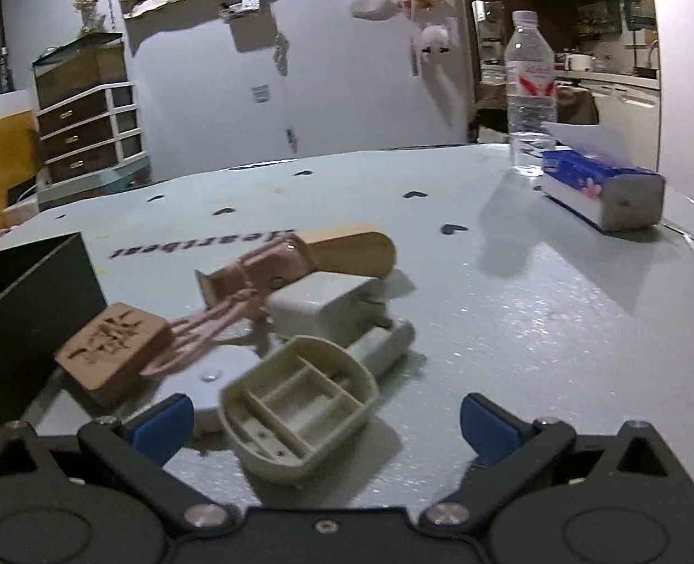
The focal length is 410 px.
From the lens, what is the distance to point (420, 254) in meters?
0.320

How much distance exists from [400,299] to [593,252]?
17.1cm

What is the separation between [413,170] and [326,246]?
335 millimetres

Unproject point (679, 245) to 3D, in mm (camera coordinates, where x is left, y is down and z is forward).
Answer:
(-303, -36, 284)

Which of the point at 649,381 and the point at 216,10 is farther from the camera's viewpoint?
the point at 216,10

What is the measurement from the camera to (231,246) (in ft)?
1.264

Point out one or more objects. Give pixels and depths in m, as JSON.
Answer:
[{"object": "carved wooden block", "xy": [113, 345], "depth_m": 0.213}, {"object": "white square charger block", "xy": [324, 309], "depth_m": 0.198}]

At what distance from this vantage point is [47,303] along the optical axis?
0.227 metres

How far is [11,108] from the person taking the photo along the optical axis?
3.695ft

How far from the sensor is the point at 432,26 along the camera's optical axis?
1073 millimetres

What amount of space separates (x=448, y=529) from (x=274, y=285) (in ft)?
0.663

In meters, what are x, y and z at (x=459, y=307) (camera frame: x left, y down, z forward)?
(-0.069, 0.016, 0.248)

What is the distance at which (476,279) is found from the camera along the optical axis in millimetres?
277

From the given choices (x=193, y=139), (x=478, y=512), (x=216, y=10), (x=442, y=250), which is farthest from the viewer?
(x=193, y=139)

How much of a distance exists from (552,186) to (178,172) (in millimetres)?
1317

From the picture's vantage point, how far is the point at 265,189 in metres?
0.565

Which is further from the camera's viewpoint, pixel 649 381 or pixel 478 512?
pixel 649 381

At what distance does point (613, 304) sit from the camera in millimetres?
227
